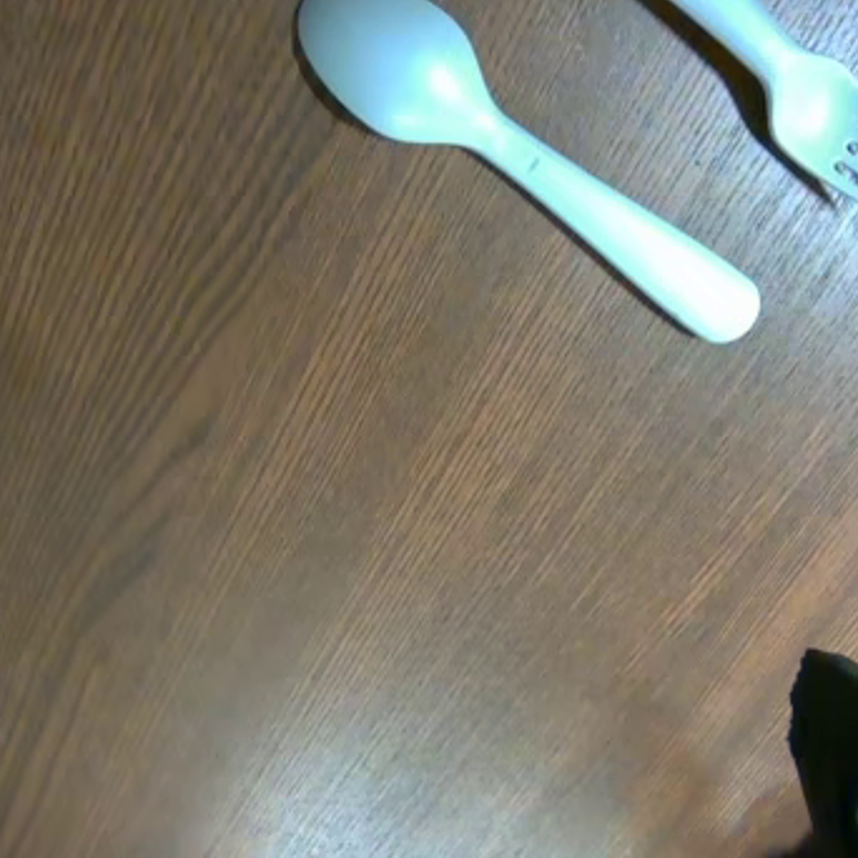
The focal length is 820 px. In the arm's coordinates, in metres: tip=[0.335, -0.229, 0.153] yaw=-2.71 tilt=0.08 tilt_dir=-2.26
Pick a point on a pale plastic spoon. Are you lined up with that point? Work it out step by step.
Pale plastic spoon: pixel (530, 159)
Where the gripper would land: (321, 313)
Error right in the picture ≈ 0.058 m
Error up in the picture ≈ 0.046 m
Picture right, in the arm's axes = (cos(yaw), sin(yaw)) = (cos(-2.71), sin(-2.71)) = (-0.908, -0.418)
Picture up, in the arm's axes = (-sin(yaw), cos(yaw)) = (0.418, -0.908)
Move = error right * picture right + error up * picture up = 0.058 * (-0.908, -0.418) + 0.046 * (0.418, -0.908) = (-0.033, -0.066) m
Goal = tip + move = (0.335, -0.229) + (-0.033, -0.066) = (0.302, -0.295) m
Length of the move = sqrt((-0.033)^2 + (-0.066)^2) = 0.074 m
Lined up (within 0.02 m)? 0.074 >= 0.02, so no
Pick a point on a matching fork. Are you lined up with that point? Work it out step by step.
Matching fork: pixel (809, 94)
Where the gripper would land: (321, 313)
Error right in the picture ≈ 0.133 m
Error up in the picture ≈ 0.063 m
Picture right, in the arm's axes = (cos(yaw), sin(yaw)) = (cos(-2.71), sin(-2.71)) = (-0.908, -0.418)
Picture up, in the arm's axes = (-sin(yaw), cos(yaw)) = (0.418, -0.908)
Move = error right * picture right + error up * picture up = 0.133 * (-0.908, -0.418) + 0.063 * (0.418, -0.908) = (-0.094, -0.113) m
Goal = tip + move = (0.335, -0.229) + (-0.094, -0.113) = (0.241, -0.342) m
Length of the move = sqrt((-0.094)^2 + (-0.113)^2) = 0.147 m
Lined up (within 0.02 m)? 0.147 >= 0.02, so no
